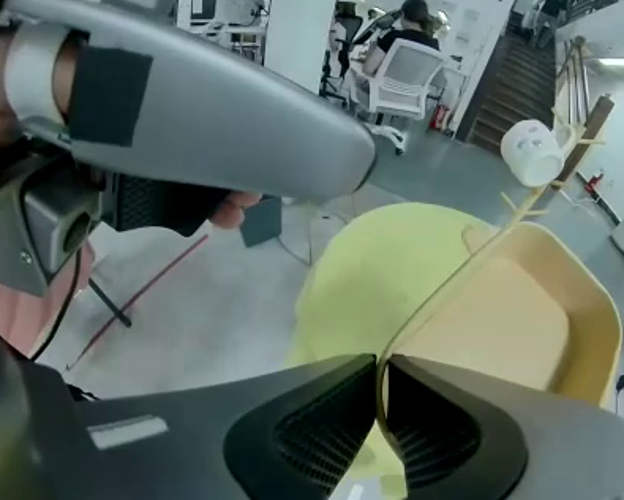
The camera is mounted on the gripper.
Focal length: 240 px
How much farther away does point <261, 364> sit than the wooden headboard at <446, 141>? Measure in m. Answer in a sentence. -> I don't see any wooden headboard in this image.
Please report the distance between the lens and the container at <520, 320>. Measure in m. Tell me briefly. -> 0.12m or so.
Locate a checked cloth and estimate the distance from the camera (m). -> I don't see a checked cloth.
